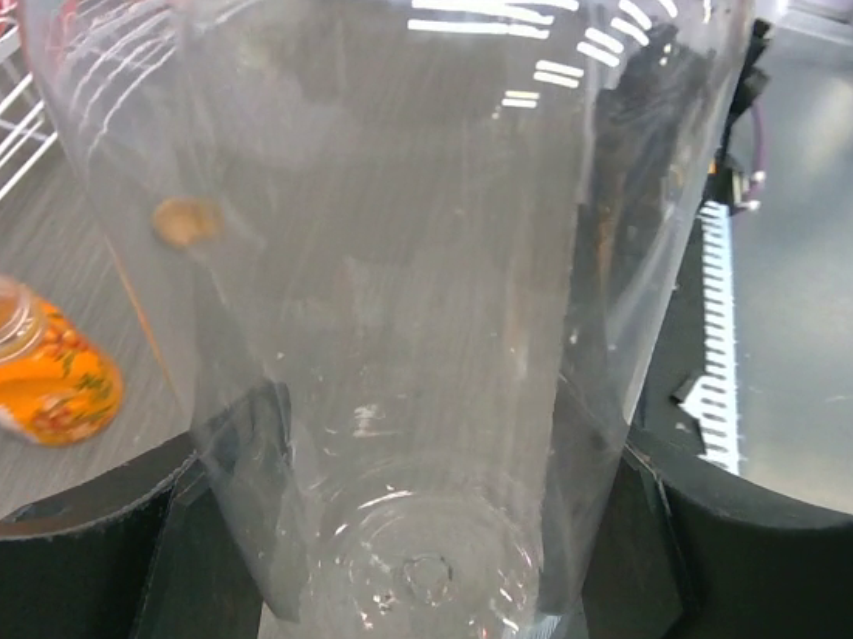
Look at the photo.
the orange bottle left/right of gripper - Left
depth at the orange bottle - 11 inches
